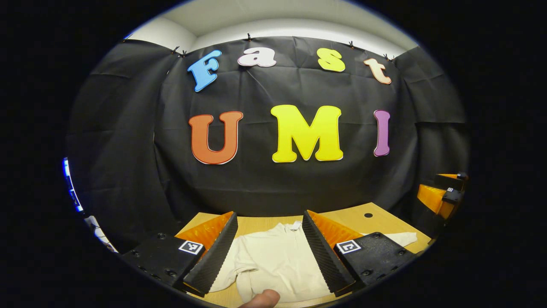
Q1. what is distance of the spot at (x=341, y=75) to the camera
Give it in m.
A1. roughly 0.578 metres

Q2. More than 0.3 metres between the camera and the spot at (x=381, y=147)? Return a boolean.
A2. true

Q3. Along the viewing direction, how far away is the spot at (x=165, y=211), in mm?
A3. roughly 615 millimetres

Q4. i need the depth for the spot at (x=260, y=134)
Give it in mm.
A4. roughly 595 millimetres

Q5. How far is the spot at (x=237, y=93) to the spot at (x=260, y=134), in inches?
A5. roughly 10.7 inches

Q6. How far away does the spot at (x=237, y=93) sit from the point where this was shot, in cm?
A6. roughly 60.0 centimetres

